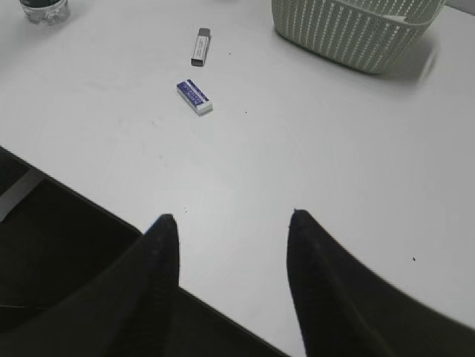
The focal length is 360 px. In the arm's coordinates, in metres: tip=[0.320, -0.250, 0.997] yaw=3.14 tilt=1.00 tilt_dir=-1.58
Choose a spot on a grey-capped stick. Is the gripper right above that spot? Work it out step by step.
Grey-capped stick: at (200, 46)
Going straight down, the gripper lands at: (228, 335)
Gap right in the image ~ -0.035 m
Gap up in the image ~ 0.341 m
Image right, in the arm's axes = (cos(yaw), sin(yaw)) = (cos(3.14), sin(3.14)) = (-1.000, 0.002)
Image up, in the arm's axes = (-sin(yaw), cos(yaw)) = (-0.002, -1.000)
Move = gap right * image right + gap up * image up = -0.035 * (-1.000, 0.002) + 0.341 * (-0.002, -1.000) = (0.034, -0.341) m
Goal = tip + move = (0.320, -0.250) + (0.034, -0.341) = (0.354, -0.591) m
Length of the move = sqrt(0.034**2 + (-0.341)**2) = 0.343 m
Lined up (within 0.02 m)? 0.343 >= 0.02, so no
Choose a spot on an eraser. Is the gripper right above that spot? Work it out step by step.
Eraser: at (194, 97)
Going straight down, the gripper lands at: (228, 335)
Gap right in the image ~ -0.038 m
Gap up in the image ~ 0.251 m
Image right, in the arm's axes = (cos(yaw), sin(yaw)) = (cos(3.14), sin(3.14)) = (-1.000, 0.002)
Image up, in the arm's axes = (-sin(yaw), cos(yaw)) = (-0.002, -1.000)
Move = gap right * image right + gap up * image up = -0.038 * (-1.000, 0.002) + 0.251 * (-0.002, -1.000) = (0.037, -0.251) m
Goal = tip + move = (0.320, -0.250) + (0.037, -0.251) = (0.357, -0.501) m
Length of the move = sqrt(0.037**2 + (-0.251)**2) = 0.254 m
Lined up (within 0.02 m)? 0.254 >= 0.02, so no
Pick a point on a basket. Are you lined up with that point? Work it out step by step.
Basket: at (349, 34)
Going straight down, the gripper lands at: (228, 335)
Gap right in the image ~ 0.144 m
Gap up in the image ~ 0.319 m
Image right, in the arm's axes = (cos(yaw), sin(yaw)) = (cos(3.14), sin(3.14)) = (-1.000, 0.002)
Image up, in the arm's axes = (-sin(yaw), cos(yaw)) = (-0.002, -1.000)
Move = gap right * image right + gap up * image up = 0.144 * (-1.000, 0.002) + 0.319 * (-0.002, -1.000) = (-0.145, -0.319) m
Goal = tip + move = (0.320, -0.250) + (-0.145, -0.319) = (0.175, -0.569) m
Length of the move = sqrt((-0.145)**2 + (-0.319)**2) = 0.350 m
Lined up (within 0.02 m)? 0.350 >= 0.02, so no
